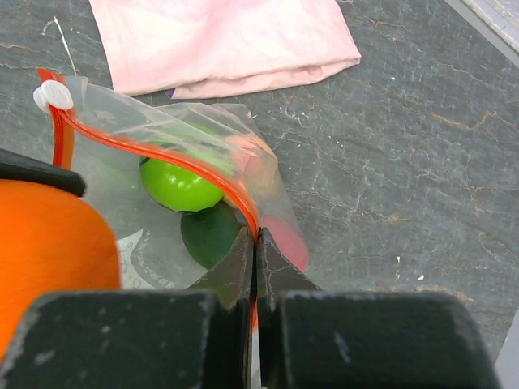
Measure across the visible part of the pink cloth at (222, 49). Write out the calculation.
True size ≈ 30.6 cm
Opposite edges: (105, 49), (356, 49)
Size in the image = 356 - 105 = 251 px
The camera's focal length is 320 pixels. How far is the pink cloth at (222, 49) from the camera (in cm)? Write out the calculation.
Distance from the camera = focal length · true size / size in the image = 320 · 30.6 / 251 = 39.0 cm
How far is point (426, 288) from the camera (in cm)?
45.2
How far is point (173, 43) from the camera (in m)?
0.365
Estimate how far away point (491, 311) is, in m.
0.479
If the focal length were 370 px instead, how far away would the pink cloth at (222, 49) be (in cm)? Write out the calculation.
Distance from the camera = focal length · true size / size in the image = 370 · 30.6 / 251 = 45.1 cm
